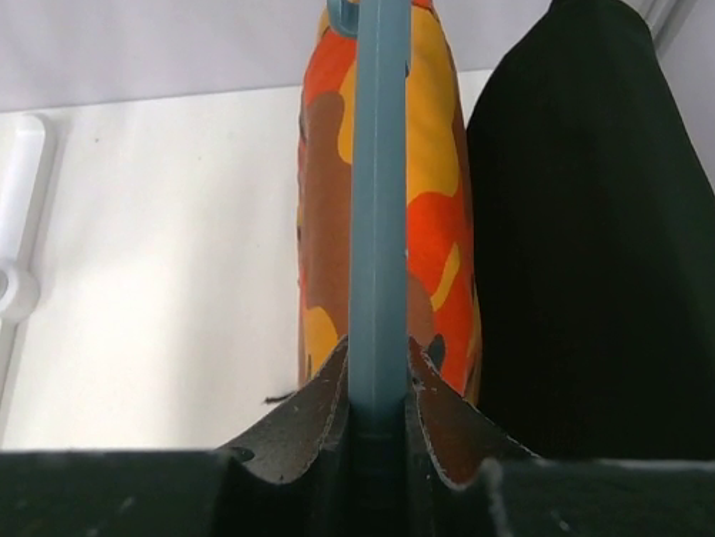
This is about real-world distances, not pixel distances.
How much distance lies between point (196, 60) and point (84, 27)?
0.10m

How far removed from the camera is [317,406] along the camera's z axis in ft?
0.31

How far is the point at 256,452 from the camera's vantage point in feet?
0.25

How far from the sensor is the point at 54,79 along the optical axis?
0.57 meters

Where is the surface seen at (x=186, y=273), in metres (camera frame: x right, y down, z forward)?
(-0.158, 0.005, 0.530)

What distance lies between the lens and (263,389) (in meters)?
0.48

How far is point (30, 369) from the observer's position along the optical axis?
506mm

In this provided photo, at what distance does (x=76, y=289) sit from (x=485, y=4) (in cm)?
46.4

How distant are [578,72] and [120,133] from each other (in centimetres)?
50.7

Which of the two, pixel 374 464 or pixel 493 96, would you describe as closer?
pixel 374 464

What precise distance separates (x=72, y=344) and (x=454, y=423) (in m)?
0.50

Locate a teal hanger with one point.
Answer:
(380, 137)

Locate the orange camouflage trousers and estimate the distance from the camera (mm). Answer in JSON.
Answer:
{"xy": [438, 182], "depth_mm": 205}

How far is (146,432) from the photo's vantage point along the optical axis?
478 mm

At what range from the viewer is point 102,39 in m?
0.53

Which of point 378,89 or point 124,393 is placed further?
point 124,393

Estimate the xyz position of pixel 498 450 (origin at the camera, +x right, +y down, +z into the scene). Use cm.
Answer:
(1.9, 2.5, 7.6)

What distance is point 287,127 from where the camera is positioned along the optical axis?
0.58 metres

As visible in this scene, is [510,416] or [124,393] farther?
[124,393]
